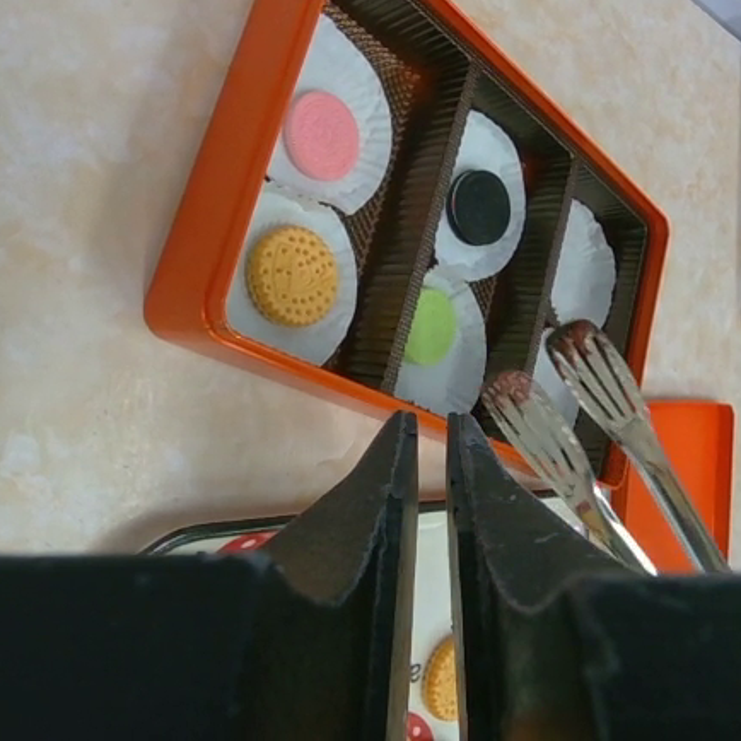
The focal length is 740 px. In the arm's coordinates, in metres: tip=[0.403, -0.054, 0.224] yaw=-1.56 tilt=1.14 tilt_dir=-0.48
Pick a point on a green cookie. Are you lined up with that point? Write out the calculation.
Green cookie: pixel (436, 321)
Where the gripper would land if lowered vertically: (66, 400)
Error right in the image ≈ 0.196 m
Error up in the image ≈ 0.042 m
Image right, in the arm's axes = (cos(yaw), sin(yaw)) = (cos(-1.56), sin(-1.56)) = (0.011, -1.000)
Image up, in the arm's axes = (-sin(yaw), cos(yaw)) = (1.000, 0.011)
Move = error right × image right + error up × image up = 0.196 × (0.011, -1.000) + 0.042 × (1.000, 0.011) = (0.044, -0.196) m
Goal = tip + move = (0.403, -0.054) + (0.044, -0.196) = (0.447, -0.250) m
Distance to move = √(0.044² + (-0.196)²) = 0.201 m
Lined up (within 0.02 m)? 0.201 ≥ 0.02, so no
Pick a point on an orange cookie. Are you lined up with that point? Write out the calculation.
Orange cookie: pixel (289, 258)
Where the gripper would land if lowered vertically: (66, 400)
Error right in the image ≈ 0.093 m
Error up in the image ≈ 0.066 m
Image right, in the arm's axes = (cos(yaw), sin(yaw)) = (cos(-1.56), sin(-1.56)) = (0.011, -1.000)
Image up, in the arm's axes = (-sin(yaw), cos(yaw)) = (1.000, 0.011)
Move = error right × image right + error up × image up = 0.093 × (0.011, -1.000) + 0.066 × (1.000, 0.011) = (0.067, -0.092) m
Goal = tip + move = (0.403, -0.054) + (0.067, -0.092) = (0.470, -0.146) m
Distance to move = √(0.067² + (-0.092)²) = 0.114 m
Lined up (within 0.02 m)? 0.114 ≥ 0.02, so no
